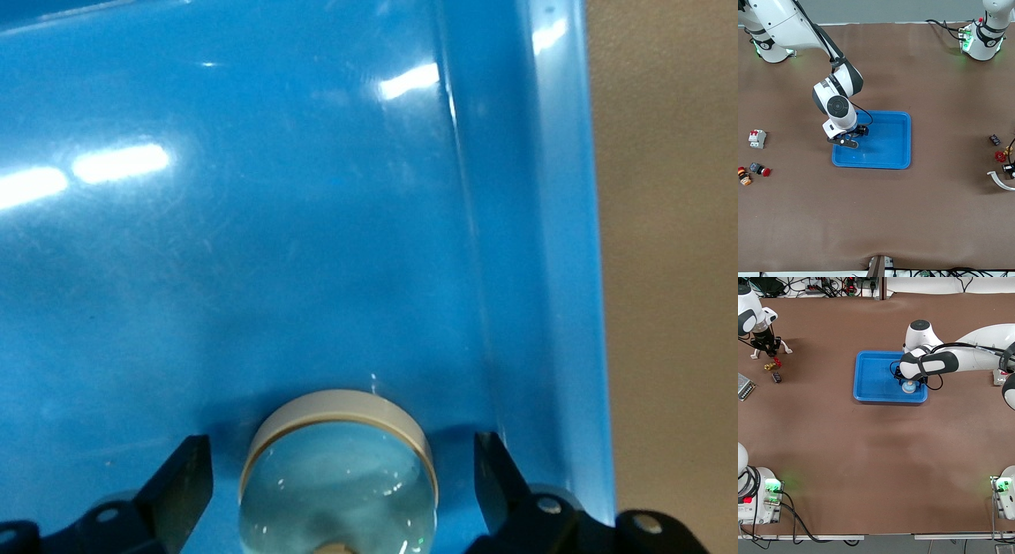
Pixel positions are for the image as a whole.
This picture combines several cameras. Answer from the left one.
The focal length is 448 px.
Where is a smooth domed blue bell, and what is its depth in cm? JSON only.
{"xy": [338, 479], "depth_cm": 12.3}
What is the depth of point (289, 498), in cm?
12.4
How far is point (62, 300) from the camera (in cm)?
13.5
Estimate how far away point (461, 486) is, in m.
0.156
